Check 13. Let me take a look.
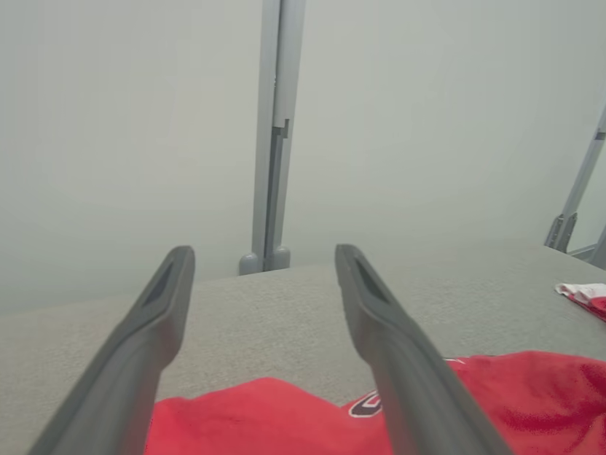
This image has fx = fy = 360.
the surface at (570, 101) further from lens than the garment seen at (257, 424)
Yes.
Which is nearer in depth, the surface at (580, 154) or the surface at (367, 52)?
That would be the surface at (367, 52).
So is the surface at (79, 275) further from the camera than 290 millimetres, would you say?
Yes.
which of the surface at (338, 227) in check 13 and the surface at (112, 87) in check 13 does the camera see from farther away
The surface at (338, 227) in check 13 is further away.
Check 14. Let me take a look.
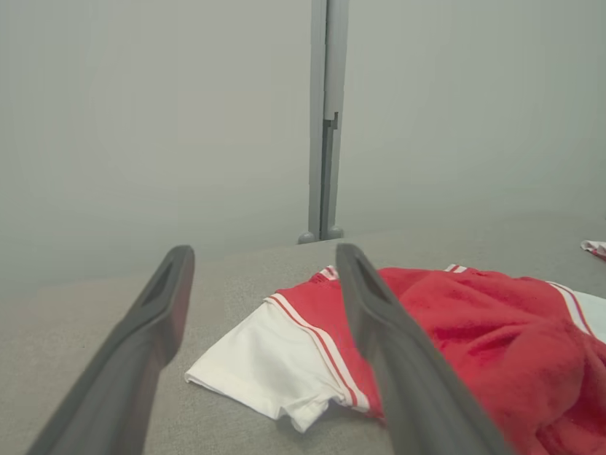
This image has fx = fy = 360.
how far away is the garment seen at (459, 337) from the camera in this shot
About 270 millimetres.
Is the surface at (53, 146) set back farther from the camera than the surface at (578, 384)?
Yes.
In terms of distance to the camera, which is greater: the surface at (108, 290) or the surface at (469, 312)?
the surface at (108, 290)
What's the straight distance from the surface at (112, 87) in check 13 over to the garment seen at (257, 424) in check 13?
Roughly 499 millimetres in a straight line.
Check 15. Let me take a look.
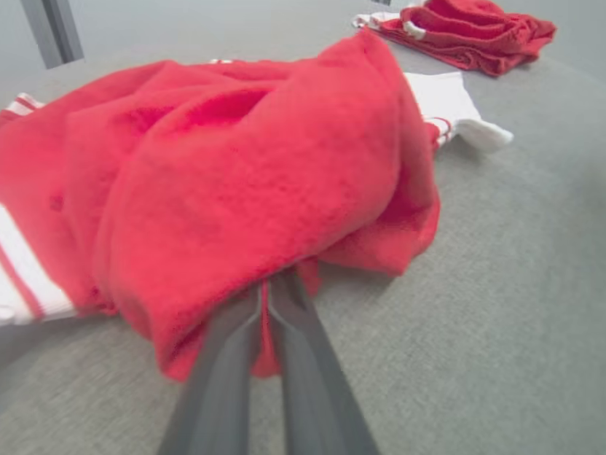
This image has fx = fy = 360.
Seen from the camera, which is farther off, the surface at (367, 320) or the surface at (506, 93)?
The surface at (506, 93), it's more distant.
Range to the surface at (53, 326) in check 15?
Close to 134 millimetres.
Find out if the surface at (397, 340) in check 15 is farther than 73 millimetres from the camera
Yes.
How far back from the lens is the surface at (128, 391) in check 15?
Its depth is about 125 millimetres.
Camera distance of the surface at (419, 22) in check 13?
Maybe 684 millimetres.
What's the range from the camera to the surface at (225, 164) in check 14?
698 millimetres, roughly.
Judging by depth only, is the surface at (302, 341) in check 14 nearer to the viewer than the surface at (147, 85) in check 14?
Yes.
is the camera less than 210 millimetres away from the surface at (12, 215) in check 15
Yes.
